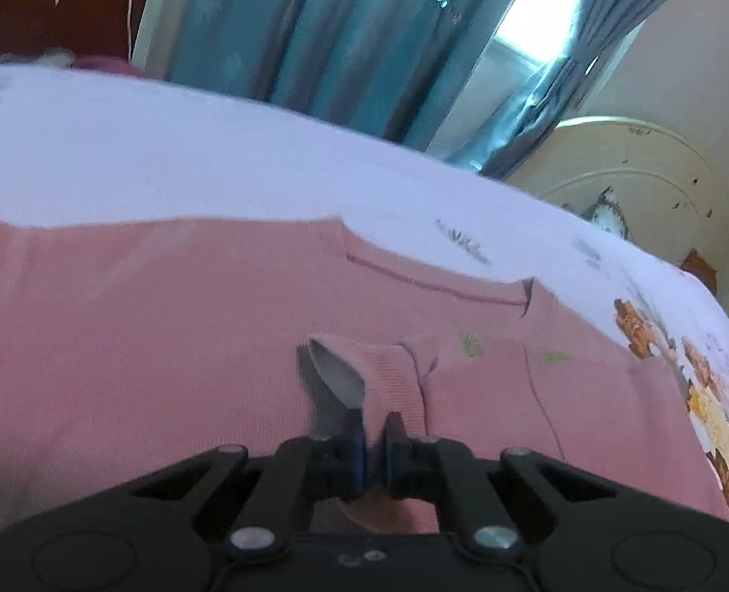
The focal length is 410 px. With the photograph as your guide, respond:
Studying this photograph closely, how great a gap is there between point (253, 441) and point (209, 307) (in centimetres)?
6.3

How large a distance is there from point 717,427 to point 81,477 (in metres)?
0.557

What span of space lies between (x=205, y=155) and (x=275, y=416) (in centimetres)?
22.1

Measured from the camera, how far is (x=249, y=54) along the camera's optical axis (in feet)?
3.306

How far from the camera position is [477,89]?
1196 mm

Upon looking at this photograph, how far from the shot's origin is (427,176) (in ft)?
1.351

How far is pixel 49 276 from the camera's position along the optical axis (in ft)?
0.457

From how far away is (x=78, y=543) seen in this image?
0.048 meters

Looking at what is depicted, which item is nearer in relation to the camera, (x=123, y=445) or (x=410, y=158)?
(x=123, y=445)

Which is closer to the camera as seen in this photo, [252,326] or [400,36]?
[252,326]

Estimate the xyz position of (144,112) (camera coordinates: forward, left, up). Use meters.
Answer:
(0.298, 0.191, 0.163)

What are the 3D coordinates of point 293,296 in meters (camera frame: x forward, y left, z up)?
(0.192, 0.033, 0.000)

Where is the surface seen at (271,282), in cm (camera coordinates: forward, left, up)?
(19.3, 4.4, 0.7)

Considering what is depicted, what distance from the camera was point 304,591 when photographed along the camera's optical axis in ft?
0.156

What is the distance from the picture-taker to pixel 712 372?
42.9 centimetres

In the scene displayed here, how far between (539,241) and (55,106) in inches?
19.58

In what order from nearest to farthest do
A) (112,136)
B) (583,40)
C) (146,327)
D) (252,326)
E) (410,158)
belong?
(146,327) < (252,326) < (112,136) < (410,158) < (583,40)

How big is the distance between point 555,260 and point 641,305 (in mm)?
167

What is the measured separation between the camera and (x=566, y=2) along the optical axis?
947mm

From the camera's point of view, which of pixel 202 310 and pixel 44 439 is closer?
pixel 44 439

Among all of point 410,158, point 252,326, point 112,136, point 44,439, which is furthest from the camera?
point 410,158

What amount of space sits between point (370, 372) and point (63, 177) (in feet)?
0.749

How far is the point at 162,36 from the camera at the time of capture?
96.8 centimetres
